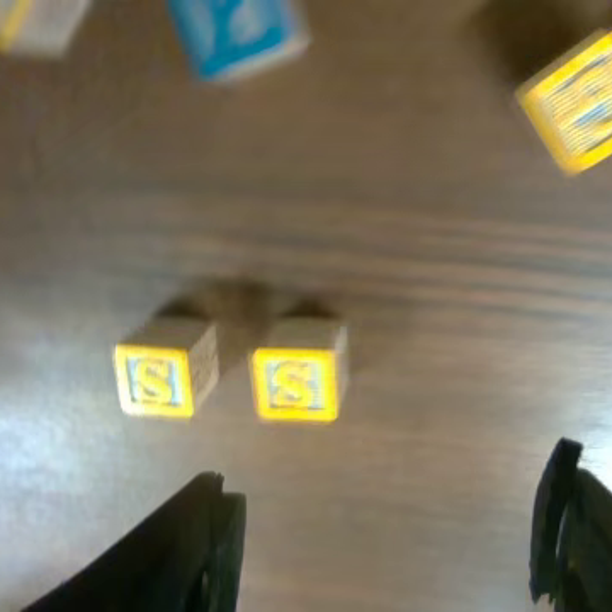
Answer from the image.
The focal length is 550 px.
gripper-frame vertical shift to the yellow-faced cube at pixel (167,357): down: 37 mm
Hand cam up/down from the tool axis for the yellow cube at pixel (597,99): up
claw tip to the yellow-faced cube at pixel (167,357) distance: 141 mm
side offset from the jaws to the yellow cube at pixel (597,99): right: 70 mm
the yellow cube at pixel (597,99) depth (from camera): 161 mm
